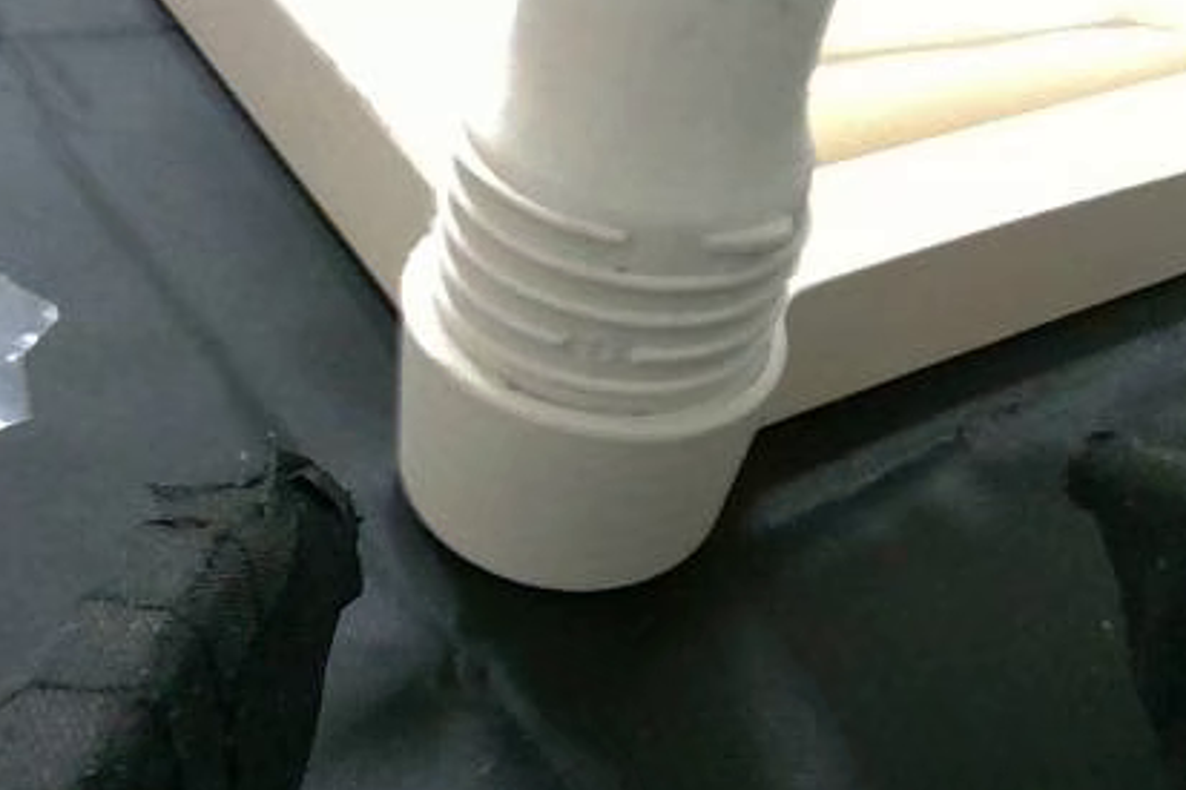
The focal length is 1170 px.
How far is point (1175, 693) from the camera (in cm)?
8.9
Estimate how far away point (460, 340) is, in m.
0.147
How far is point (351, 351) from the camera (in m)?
0.207
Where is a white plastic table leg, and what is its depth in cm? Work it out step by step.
Pixel: (607, 377)
Opposite edges: (503, 95), (812, 162)
Apparent size = √((812 - 503)² + (162 - 95)²) = 316 px
Real size ≈ 3.5 cm
Depth = focal length × real size / apparent size = 1170 × 3.5 / 316 = 13.0 cm
